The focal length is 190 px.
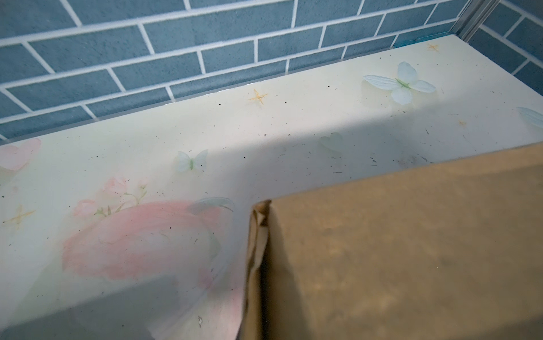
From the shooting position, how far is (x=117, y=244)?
7.67 inches

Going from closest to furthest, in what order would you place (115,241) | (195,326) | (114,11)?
(195,326) → (115,241) → (114,11)

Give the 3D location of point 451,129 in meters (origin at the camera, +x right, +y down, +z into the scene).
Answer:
(0.271, -0.056, 0.309)

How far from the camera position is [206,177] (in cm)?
24.2

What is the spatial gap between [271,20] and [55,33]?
27.0 cm

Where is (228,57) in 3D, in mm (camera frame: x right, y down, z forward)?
(-72, -171, 326)

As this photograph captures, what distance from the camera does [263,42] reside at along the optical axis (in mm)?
333

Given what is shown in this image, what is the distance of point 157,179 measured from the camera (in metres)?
0.24

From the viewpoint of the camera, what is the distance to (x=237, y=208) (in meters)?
0.22

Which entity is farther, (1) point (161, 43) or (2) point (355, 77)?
(2) point (355, 77)

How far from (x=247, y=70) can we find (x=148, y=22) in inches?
6.08

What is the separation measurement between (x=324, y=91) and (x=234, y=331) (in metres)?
0.33

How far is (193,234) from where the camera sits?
0.20 m

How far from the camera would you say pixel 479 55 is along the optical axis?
41.5 centimetres

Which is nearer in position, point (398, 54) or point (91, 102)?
point (91, 102)

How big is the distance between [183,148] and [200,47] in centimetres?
14.9

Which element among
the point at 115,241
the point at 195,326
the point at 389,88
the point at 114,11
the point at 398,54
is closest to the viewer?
the point at 195,326

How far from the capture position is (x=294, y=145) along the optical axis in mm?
276

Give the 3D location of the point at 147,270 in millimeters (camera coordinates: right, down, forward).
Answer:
(-127, 96, 184)

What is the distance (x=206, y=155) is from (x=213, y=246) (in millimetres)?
115

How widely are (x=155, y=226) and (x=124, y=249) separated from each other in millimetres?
35

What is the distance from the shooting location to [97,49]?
25.0cm
